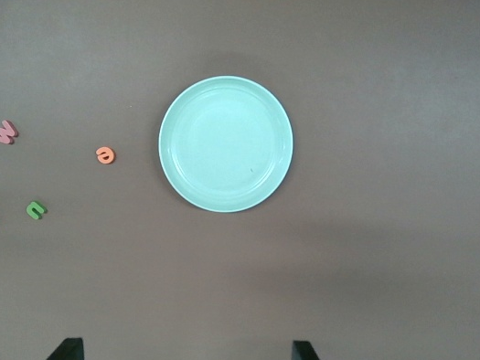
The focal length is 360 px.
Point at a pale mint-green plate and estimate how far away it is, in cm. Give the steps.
Pixel: (225, 133)
Edge pixels: (225, 76), (225, 211)
Size in pixels = 211 − 76 = 135 px
Actual size ≈ 19.8 cm
Distance = focal length × actual size ÷ size in pixels = 360 × 19.8 ÷ 135 = 52.8 cm
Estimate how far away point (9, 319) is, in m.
0.62
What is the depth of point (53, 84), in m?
0.52
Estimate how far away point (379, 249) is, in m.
0.59
